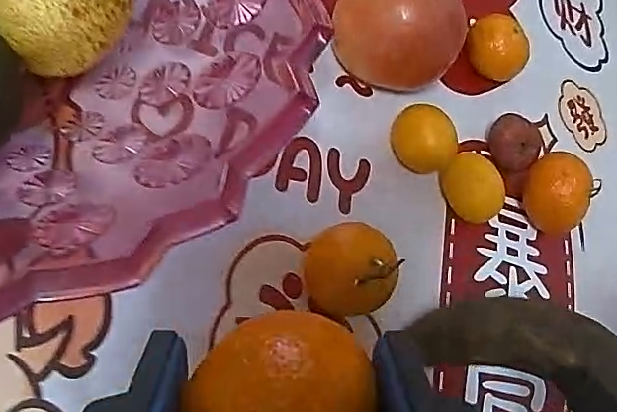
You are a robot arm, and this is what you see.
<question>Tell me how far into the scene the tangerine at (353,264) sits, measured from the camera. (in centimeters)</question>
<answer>24.3</answer>
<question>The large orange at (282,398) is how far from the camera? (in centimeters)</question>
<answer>10.0</answer>
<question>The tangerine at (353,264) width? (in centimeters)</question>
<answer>4.0</answer>
